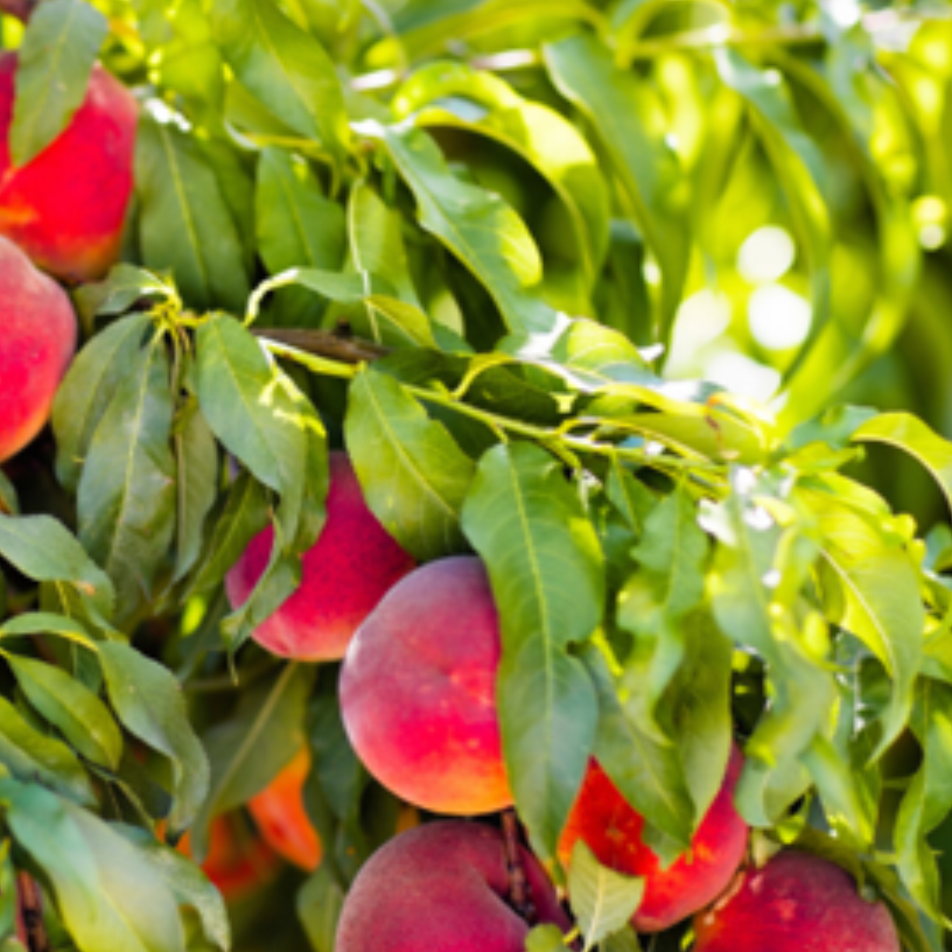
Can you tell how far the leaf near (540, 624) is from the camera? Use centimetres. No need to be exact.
60
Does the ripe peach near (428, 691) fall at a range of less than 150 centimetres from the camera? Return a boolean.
True
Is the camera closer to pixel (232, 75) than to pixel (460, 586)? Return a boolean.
False
